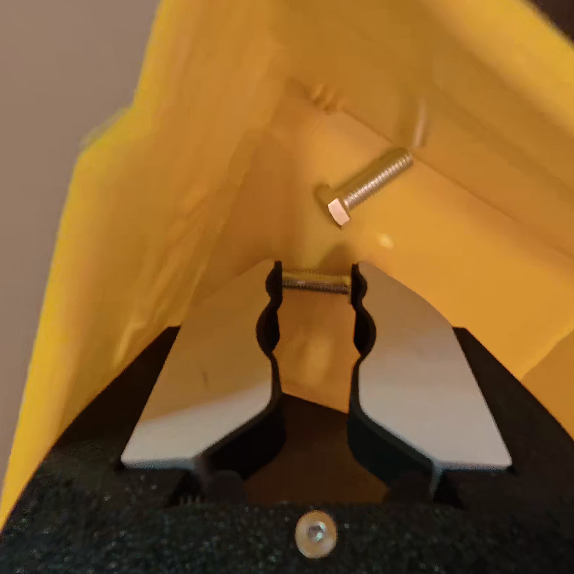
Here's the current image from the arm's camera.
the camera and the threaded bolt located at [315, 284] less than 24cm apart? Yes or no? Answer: yes
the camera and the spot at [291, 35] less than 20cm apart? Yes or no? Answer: yes
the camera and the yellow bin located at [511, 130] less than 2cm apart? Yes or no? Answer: no
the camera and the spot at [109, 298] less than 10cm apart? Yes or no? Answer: yes
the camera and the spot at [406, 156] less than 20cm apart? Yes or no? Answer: yes
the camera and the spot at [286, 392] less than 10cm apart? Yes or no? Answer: no
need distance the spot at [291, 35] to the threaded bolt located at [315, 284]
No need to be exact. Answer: My estimate is 10cm.
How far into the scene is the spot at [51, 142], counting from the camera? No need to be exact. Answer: 14cm.
